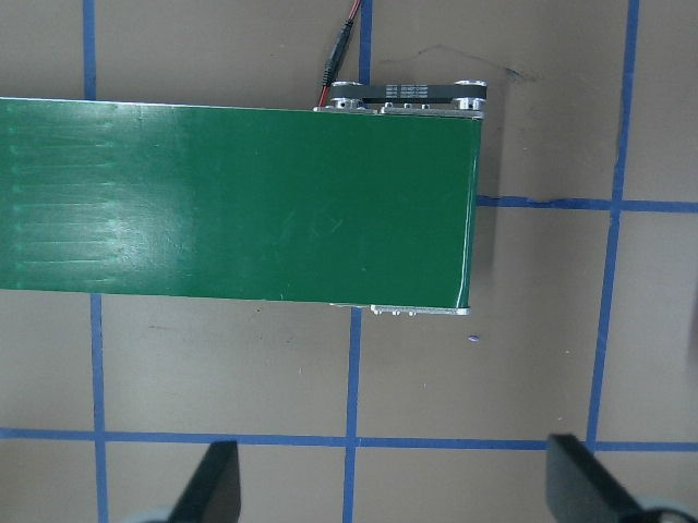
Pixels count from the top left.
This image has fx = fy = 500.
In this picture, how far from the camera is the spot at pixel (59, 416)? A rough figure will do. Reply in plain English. Maybe 49 cm.
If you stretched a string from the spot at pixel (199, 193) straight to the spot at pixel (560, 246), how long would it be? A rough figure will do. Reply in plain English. ~33 cm
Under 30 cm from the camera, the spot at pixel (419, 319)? No
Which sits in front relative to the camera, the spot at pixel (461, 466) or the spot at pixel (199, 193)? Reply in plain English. Closer: the spot at pixel (199, 193)
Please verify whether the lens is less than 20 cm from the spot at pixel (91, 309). No
